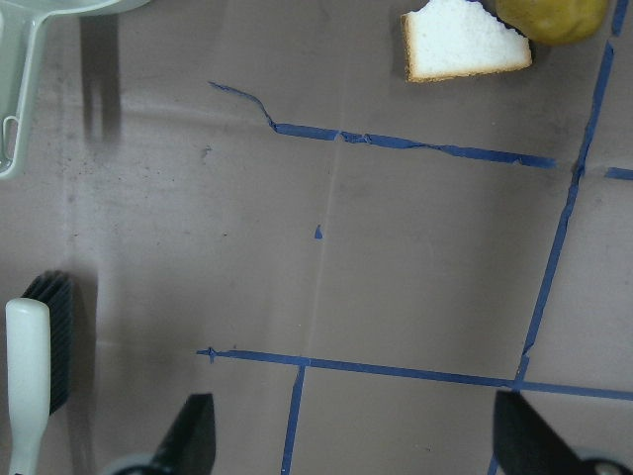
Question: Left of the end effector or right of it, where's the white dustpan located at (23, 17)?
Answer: Left.

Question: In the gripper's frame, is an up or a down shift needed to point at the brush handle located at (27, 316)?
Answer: Down.

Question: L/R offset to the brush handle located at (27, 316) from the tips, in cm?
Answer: Left by 27.4cm.

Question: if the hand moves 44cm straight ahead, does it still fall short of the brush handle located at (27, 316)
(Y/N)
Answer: N.

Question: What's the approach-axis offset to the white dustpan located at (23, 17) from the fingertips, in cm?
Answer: 21.3cm.

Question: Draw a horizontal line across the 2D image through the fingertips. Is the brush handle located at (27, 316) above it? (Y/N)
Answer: Y.

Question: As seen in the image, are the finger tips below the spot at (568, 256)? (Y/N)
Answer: Y.

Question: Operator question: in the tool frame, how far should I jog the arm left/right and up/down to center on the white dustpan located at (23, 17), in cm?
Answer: Left by 23.9cm, up by 20.4cm.

